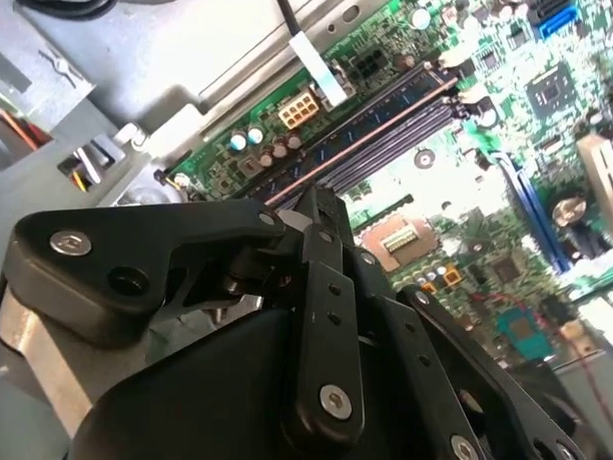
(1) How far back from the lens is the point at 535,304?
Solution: 28.5 centimeters
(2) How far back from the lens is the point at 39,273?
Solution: 6.3 centimeters
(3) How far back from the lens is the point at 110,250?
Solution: 7.2 centimeters
